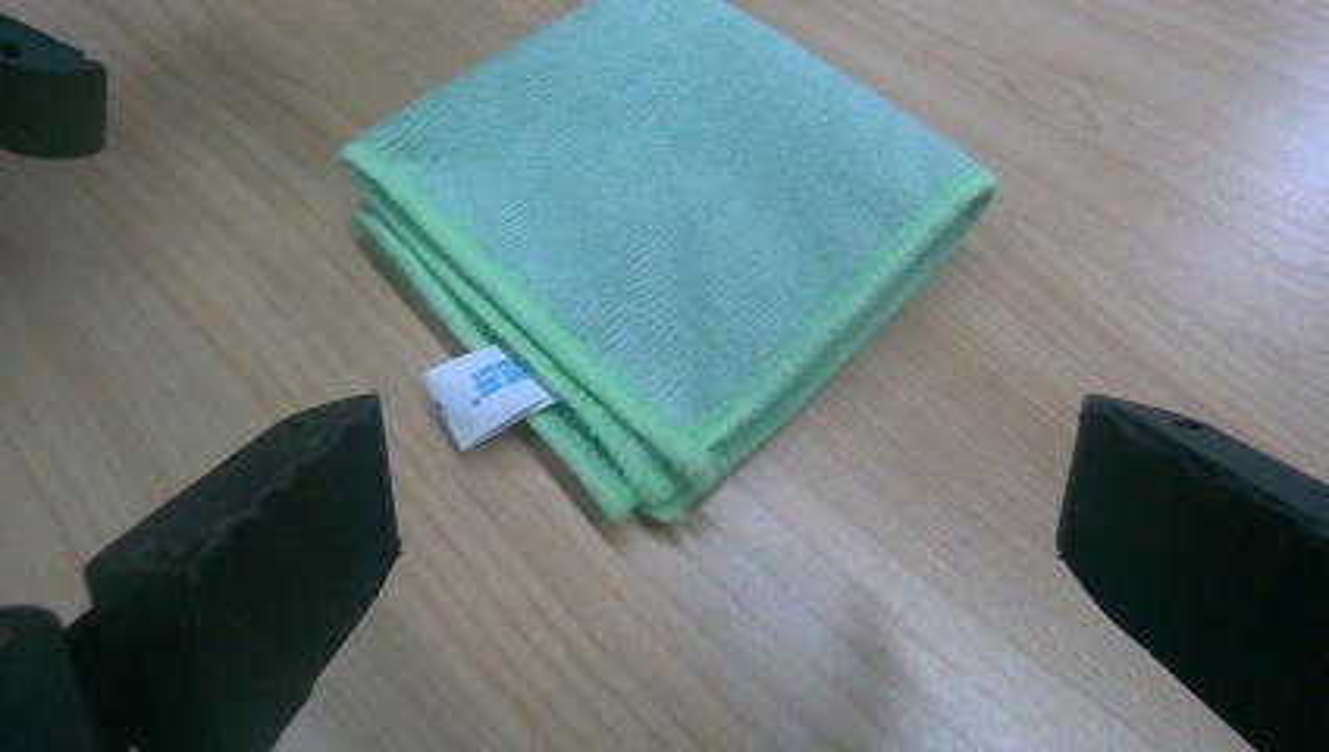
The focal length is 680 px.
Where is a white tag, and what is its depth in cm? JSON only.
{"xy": [487, 393], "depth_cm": 15.2}
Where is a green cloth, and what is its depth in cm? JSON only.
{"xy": [662, 211], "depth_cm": 16.6}
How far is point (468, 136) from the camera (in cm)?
17.7
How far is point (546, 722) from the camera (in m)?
0.13
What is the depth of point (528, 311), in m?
0.16
